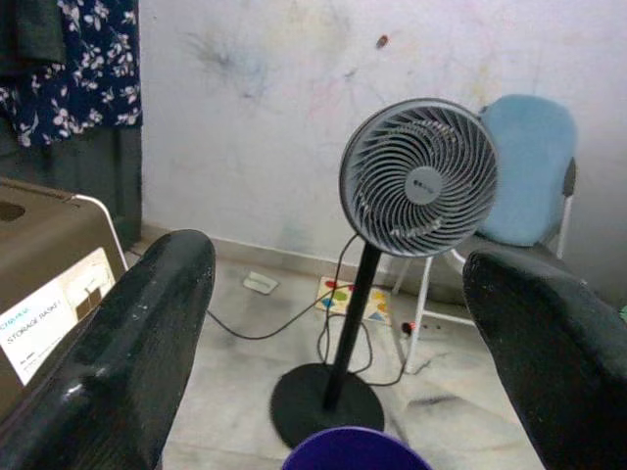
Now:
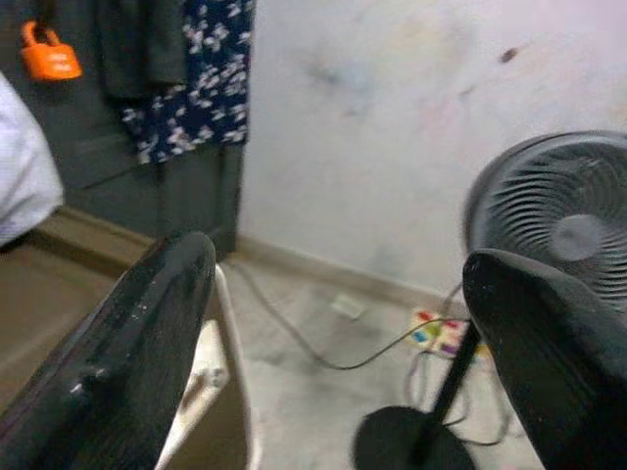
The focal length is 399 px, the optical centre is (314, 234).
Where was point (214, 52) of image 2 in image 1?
[94, 31]
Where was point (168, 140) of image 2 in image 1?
[51, 122]
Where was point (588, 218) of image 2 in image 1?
[431, 169]
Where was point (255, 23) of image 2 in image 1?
[140, 6]
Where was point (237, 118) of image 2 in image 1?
[128, 101]
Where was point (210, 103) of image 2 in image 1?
[95, 85]
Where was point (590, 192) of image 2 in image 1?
[431, 147]
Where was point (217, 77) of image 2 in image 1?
[101, 58]
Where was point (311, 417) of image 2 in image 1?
[228, 385]
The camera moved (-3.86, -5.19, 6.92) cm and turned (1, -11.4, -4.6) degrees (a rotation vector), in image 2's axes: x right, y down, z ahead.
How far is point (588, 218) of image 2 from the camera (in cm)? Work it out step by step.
Match in image 1: (431, 169)
Lens distortion: small
Corrected for the turn = (431, 169) rotated by (-1, 11.4, 4.6) degrees = (529, 185)
Parallax in x = 529 - 588 = -59 px
Pixels from centre = 529 - 314 = 215 px
Depth = (focal length * move right - pixels from centre * move ahead) / parallax = (399 * (-3.86) - 215 * 6.92) / (-59) = (-1540.14 - 1487.8) / (-59) = -3027.94 / (-59) = 51.3 cm
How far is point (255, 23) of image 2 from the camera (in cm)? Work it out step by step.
Match in image 1: (140, 6)
Lens distortion: small
Corrected for the turn = (140, 6) rotated by (-1, 11.4, 4.6) degrees = (246, 19)
Parallax in x = 246 - 255 = -9 px, too small to triangulate
Depth: about 116.4 cm
